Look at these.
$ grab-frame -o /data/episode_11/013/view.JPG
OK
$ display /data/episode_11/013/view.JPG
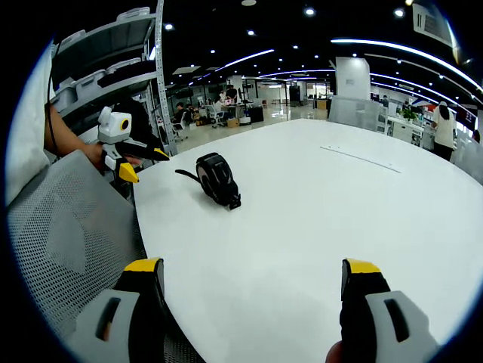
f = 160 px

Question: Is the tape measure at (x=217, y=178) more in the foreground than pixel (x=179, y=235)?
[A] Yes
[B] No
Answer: B

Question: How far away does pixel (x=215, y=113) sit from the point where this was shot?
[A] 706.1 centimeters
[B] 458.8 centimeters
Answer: B

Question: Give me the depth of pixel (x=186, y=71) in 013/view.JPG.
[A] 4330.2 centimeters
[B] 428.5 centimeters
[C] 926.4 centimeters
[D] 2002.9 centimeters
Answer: B

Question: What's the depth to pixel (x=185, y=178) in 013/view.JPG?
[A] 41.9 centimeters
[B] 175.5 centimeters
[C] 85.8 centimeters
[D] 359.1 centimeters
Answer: A

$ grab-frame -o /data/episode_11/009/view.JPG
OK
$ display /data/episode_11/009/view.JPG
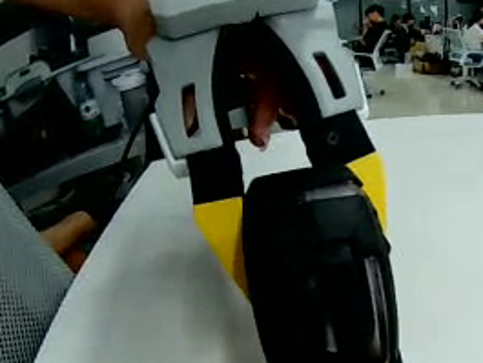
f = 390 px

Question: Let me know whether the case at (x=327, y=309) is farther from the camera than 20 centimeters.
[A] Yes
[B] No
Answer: B

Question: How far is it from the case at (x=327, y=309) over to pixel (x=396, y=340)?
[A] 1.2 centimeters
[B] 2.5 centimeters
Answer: B

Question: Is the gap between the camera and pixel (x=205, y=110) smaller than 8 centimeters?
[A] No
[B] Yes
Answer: A

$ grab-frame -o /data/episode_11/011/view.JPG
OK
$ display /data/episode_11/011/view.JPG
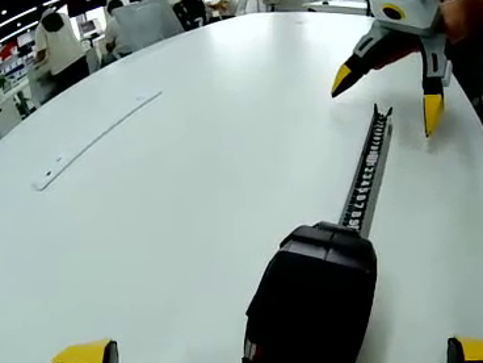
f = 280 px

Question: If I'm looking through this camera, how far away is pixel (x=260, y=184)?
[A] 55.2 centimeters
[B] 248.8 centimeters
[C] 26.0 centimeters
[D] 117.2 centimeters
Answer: C

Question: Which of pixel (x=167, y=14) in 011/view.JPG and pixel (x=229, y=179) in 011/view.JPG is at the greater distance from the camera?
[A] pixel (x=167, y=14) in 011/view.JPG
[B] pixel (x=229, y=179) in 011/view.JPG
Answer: A

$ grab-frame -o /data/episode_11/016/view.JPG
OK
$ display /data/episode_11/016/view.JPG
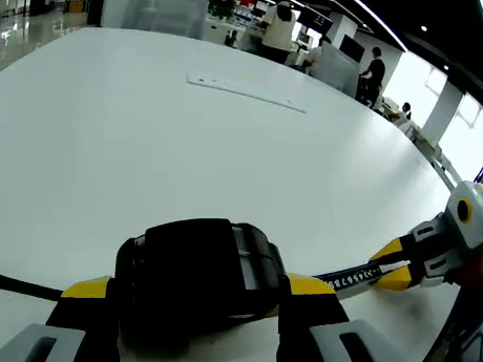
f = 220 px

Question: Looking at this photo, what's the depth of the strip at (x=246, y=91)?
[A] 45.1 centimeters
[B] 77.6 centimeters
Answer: A

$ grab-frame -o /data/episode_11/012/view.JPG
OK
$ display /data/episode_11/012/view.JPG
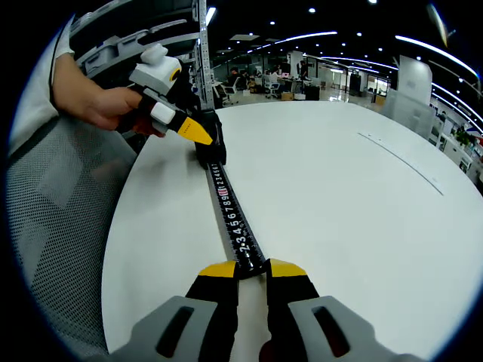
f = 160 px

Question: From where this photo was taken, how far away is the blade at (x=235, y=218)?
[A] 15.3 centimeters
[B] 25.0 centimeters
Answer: A

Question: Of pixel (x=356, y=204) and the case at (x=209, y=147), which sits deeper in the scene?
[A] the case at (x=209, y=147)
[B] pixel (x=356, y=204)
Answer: A

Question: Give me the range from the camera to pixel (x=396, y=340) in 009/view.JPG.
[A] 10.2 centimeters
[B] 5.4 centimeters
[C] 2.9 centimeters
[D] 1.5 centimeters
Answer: A

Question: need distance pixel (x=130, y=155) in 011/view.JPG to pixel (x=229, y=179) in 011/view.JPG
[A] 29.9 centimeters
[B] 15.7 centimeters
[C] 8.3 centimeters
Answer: B

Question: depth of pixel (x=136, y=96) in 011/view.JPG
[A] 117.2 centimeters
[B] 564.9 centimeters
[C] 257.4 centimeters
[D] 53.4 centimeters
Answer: D

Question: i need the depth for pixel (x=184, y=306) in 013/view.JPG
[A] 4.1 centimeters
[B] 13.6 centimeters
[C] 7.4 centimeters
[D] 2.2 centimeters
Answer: B

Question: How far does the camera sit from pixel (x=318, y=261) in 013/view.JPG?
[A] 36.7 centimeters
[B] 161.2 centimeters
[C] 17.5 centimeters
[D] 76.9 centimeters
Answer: C

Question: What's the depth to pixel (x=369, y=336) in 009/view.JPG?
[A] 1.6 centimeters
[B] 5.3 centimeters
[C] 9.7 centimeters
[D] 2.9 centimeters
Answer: C

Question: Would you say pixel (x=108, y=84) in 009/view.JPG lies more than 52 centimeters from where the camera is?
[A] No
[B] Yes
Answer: B

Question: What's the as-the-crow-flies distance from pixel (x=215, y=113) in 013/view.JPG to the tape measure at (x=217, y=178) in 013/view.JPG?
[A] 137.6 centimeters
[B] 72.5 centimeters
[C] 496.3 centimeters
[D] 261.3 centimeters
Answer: C

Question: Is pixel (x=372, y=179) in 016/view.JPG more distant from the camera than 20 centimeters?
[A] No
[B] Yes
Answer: B

